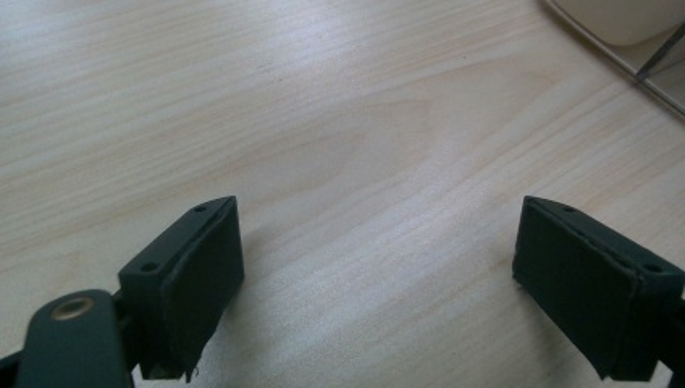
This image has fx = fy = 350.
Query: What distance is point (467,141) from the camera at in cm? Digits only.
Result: 14.1
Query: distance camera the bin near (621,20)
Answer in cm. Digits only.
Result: 15.2
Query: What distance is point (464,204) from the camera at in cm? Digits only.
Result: 12.7
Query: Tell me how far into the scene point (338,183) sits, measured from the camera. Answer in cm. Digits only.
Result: 13.2
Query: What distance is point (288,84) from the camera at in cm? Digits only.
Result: 15.6
